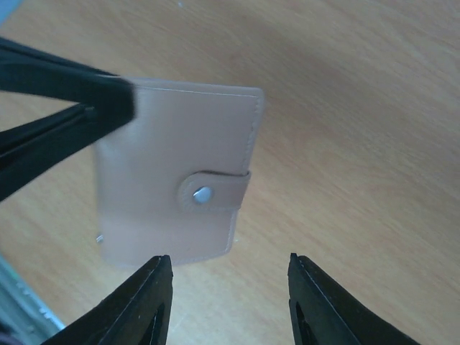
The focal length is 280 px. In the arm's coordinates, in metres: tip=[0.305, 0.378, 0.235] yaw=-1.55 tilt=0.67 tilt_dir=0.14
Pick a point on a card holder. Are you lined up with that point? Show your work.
Card holder: at (173, 175)
Where the gripper would land if it went straight down: (249, 242)
Error right in the picture ≈ -0.029 m
Error up in the picture ≈ 0.039 m
Picture right, in the arm's axes = (cos(yaw), sin(yaw)) = (cos(-1.55), sin(-1.55)) = (0.021, -1.000)
Picture up, in the arm's axes = (-sin(yaw), cos(yaw)) = (1.000, 0.021)
Move = error right × picture right + error up × picture up = -0.029 × (0.021, -1.000) + 0.039 × (1.000, 0.021) = (0.038, 0.030) m
Target = tip + move = (0.305, 0.378) + (0.038, 0.030) = (0.343, 0.408) m
Distance to move = √(0.038² + 0.030²) = 0.048 m
Lined up (within 0.02 m)? 0.048 ≥ 0.02, so no
